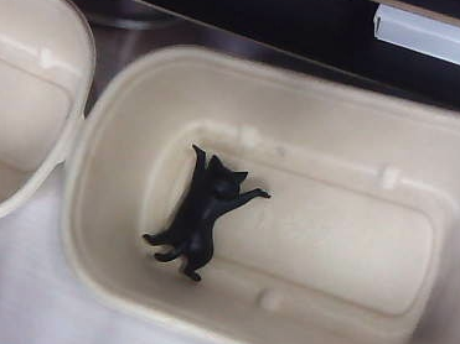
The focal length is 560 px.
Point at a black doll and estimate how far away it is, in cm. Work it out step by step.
Pixel: (199, 215)
Edges: (182, 259), (232, 169)
Size in pixels = √((232 − 182)² + (259 − 169)²) = 103 px
Actual size ≈ 4.8 cm
Distance = focal length × actual size ÷ size in pixels = 560 × 4.8 ÷ 103 = 26.1 cm
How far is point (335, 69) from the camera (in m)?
0.253
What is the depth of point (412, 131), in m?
0.232
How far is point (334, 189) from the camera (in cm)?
26.8
